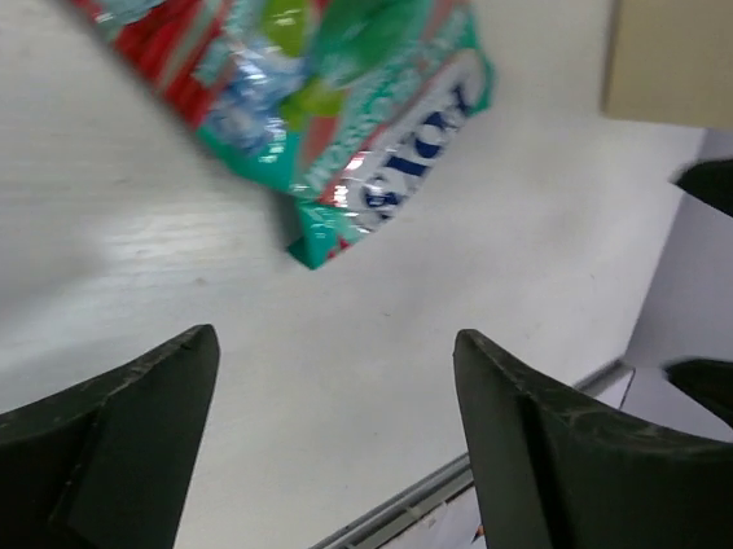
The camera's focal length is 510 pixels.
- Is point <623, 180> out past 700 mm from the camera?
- Nope
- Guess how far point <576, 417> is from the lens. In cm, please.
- 8.1 cm
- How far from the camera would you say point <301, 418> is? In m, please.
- 0.264 m
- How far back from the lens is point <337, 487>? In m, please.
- 0.311 m
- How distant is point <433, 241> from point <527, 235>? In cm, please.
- 11.7 cm
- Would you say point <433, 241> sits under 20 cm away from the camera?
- Nope
